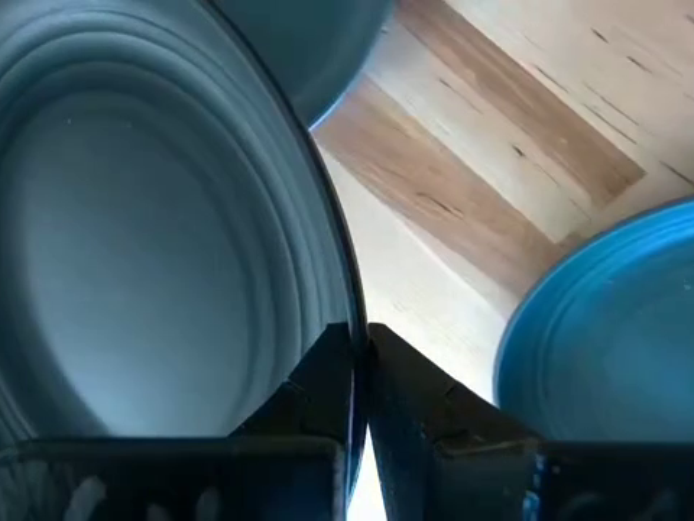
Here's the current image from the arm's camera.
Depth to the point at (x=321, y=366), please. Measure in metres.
0.080 metres from the camera.
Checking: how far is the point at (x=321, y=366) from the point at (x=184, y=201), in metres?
roughly 0.076 metres
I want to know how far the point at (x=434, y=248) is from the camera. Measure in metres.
About 0.241 metres from the camera.
